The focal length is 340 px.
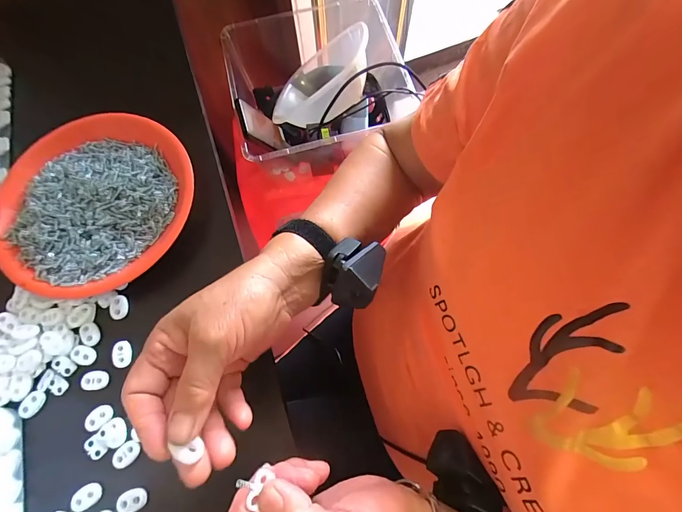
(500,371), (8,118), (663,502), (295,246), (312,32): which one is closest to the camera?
(663,502)

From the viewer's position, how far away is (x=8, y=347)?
30.3 cm

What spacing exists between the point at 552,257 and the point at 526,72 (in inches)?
3.96

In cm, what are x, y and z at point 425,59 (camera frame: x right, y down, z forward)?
(31.8, -74.2, 126.8)

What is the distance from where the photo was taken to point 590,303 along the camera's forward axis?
17.3 centimetres

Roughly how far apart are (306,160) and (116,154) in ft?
1.245

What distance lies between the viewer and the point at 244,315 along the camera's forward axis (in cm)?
21.8

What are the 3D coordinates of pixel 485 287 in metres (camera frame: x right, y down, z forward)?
(0.089, 0.019, 0.217)

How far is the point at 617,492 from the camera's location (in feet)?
0.562

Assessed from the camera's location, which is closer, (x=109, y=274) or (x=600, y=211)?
(x=600, y=211)

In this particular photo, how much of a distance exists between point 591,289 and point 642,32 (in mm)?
118

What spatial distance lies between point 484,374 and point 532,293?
6.0 cm

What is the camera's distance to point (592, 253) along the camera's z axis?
0.171 metres

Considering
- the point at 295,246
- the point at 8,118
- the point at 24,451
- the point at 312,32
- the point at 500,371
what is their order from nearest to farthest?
1. the point at 500,371
2. the point at 295,246
3. the point at 24,451
4. the point at 8,118
5. the point at 312,32

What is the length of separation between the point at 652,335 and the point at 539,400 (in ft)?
0.208

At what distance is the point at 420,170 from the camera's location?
347 mm

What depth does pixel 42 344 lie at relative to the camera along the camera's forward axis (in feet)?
0.995

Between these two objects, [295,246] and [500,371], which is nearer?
[500,371]

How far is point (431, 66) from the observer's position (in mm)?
1301

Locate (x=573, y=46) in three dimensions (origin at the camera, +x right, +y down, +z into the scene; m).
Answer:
(0.114, -0.103, 0.167)

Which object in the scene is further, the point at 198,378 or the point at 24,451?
the point at 24,451

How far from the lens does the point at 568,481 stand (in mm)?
186

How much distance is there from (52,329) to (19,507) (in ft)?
0.453
